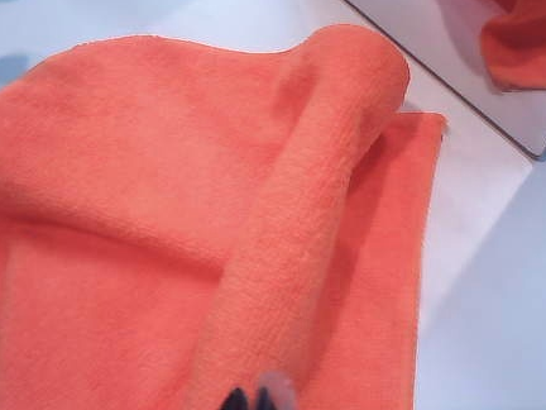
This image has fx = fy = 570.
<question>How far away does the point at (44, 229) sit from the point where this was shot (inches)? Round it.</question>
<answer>10</answer>
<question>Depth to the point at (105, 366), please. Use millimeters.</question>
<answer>235</answer>
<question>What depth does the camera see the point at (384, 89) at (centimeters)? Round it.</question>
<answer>22</answer>
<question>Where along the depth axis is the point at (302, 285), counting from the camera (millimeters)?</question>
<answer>199</answer>
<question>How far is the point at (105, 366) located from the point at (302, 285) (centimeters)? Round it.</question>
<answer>9</answer>
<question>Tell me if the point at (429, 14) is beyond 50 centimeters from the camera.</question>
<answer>no</answer>
